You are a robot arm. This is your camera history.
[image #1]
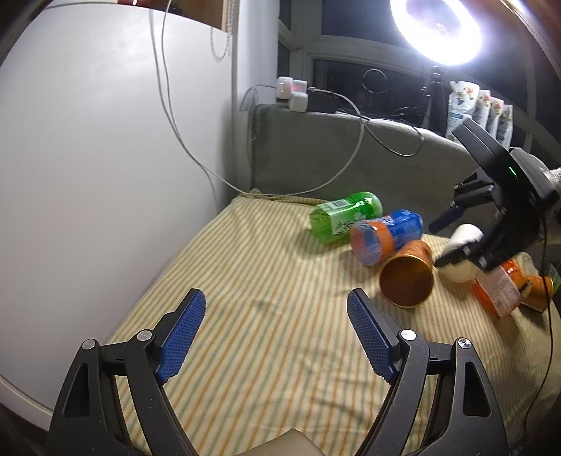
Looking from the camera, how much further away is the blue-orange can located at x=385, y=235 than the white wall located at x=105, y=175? around 77 millimeters
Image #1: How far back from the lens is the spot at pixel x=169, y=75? around 234 millimeters
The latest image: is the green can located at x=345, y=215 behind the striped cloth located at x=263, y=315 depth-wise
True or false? true
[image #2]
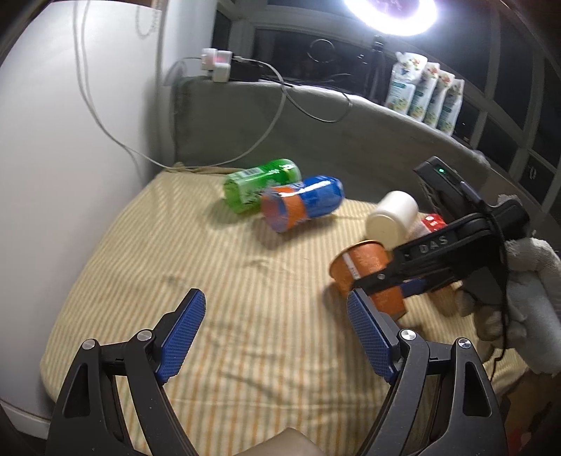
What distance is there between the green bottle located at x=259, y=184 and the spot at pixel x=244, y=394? around 273 millimeters
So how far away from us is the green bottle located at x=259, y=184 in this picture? around 318 millimeters
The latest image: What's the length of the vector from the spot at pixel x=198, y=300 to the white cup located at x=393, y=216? around 277 millimeters
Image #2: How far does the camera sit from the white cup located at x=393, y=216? around 278 millimeters
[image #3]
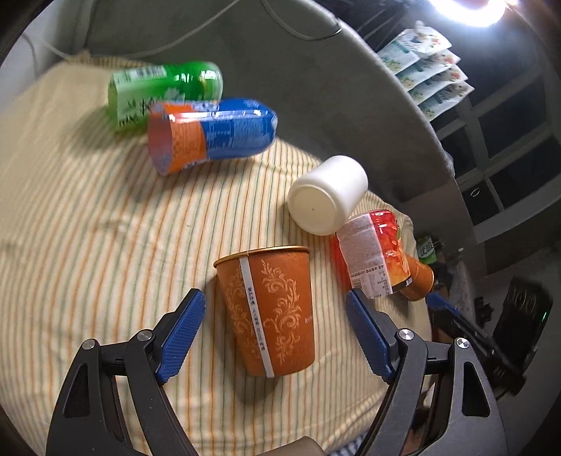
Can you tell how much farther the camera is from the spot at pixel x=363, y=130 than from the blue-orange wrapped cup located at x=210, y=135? around 193 millimeters
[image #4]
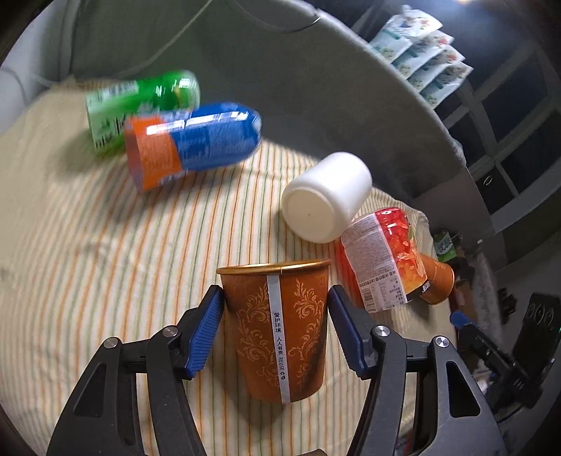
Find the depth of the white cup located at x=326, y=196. around 180 millimeters
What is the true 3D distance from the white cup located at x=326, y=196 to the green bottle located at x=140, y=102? around 191 millimeters
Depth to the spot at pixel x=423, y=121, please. around 296 millimeters
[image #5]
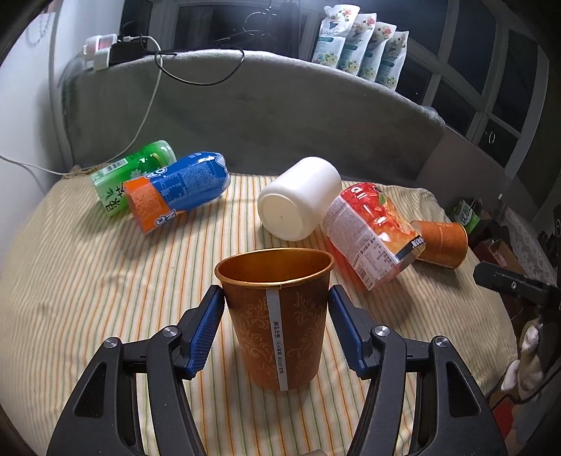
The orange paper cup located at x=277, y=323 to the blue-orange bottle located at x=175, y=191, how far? around 177 millimeters
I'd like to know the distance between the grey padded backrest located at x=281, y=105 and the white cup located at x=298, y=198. around 220 millimeters
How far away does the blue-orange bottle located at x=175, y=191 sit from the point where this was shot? around 209 millimeters
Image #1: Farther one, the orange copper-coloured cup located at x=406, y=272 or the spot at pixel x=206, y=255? the spot at pixel x=206, y=255
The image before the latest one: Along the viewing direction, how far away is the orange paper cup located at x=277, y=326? around 98 millimeters
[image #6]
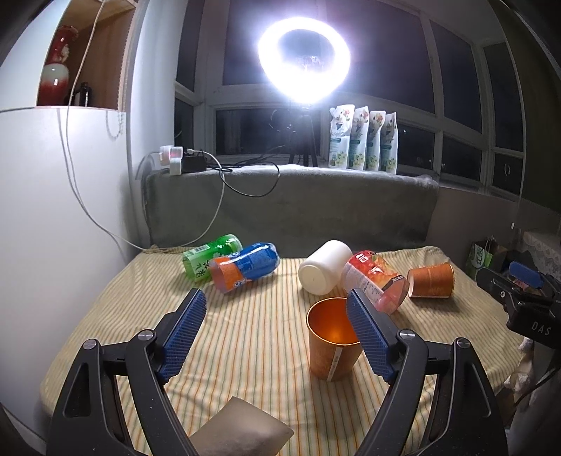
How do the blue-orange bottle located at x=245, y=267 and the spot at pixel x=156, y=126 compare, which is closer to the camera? the blue-orange bottle located at x=245, y=267
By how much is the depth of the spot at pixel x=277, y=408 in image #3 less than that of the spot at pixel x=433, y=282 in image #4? 99 millimeters
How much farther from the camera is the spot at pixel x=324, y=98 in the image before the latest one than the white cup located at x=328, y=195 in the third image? 118 millimeters
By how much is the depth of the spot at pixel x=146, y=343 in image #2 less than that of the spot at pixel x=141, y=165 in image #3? 100 millimeters
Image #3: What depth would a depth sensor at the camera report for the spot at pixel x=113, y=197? around 140 millimeters
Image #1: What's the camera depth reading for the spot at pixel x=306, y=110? around 396 millimeters
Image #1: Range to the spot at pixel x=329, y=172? around 443 millimeters
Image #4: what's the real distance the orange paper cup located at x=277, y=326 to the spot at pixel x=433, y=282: around 273 millimeters
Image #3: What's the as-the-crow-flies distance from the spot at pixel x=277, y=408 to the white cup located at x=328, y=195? around 209 millimeters
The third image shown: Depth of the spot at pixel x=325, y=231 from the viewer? around 232 millimeters
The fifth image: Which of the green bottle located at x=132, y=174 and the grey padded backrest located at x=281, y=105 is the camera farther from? the grey padded backrest
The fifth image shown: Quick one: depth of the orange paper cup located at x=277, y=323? around 99 millimeters
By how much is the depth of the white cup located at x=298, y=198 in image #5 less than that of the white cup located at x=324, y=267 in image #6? 136 millimeters
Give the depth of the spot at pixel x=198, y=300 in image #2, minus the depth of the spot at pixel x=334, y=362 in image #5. -52 millimeters
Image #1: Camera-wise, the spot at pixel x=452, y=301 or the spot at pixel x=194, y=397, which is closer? the spot at pixel x=194, y=397
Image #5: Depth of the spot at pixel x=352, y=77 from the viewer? around 301 millimeters
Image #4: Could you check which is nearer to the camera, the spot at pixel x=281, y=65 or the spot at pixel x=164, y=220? the spot at pixel x=164, y=220
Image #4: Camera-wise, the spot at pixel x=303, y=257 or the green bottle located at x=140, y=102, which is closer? the green bottle located at x=140, y=102
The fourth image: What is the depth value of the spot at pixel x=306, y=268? around 100 millimeters
